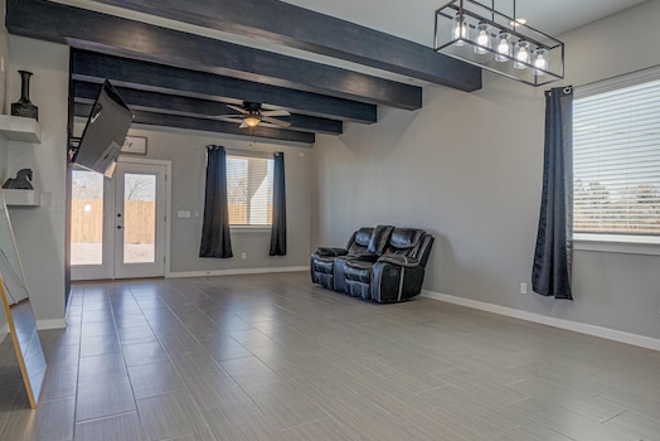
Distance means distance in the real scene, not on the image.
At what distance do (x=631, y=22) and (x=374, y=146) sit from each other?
4024 mm

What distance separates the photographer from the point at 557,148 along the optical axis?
416 centimetres

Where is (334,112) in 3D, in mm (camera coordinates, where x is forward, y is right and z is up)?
(6548, 76, 1699)

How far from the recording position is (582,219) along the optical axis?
4.12 metres

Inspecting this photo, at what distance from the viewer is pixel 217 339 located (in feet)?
12.5

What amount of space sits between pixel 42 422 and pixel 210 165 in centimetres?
621

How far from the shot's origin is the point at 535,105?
4479mm

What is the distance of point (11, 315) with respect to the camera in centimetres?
257

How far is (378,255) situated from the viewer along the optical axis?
622cm

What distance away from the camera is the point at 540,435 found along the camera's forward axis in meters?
2.10

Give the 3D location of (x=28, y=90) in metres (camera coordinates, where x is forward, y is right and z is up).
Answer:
(3.96, -2.79, 1.21)

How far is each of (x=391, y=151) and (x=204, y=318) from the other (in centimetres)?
384

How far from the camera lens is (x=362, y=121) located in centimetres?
697

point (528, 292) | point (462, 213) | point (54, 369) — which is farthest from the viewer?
point (462, 213)

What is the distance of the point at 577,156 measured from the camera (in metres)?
4.13

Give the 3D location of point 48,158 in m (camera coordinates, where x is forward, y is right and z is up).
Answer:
(4.15, -2.72, 0.61)

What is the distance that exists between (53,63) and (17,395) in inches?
122

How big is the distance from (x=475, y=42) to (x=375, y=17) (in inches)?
60.8

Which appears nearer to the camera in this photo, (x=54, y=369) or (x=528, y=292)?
(x=54, y=369)

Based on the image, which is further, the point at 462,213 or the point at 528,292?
the point at 462,213

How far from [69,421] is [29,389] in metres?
0.39

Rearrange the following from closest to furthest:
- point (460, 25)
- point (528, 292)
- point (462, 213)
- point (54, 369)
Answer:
point (460, 25) → point (54, 369) → point (528, 292) → point (462, 213)

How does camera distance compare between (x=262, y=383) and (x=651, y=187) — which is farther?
(x=651, y=187)
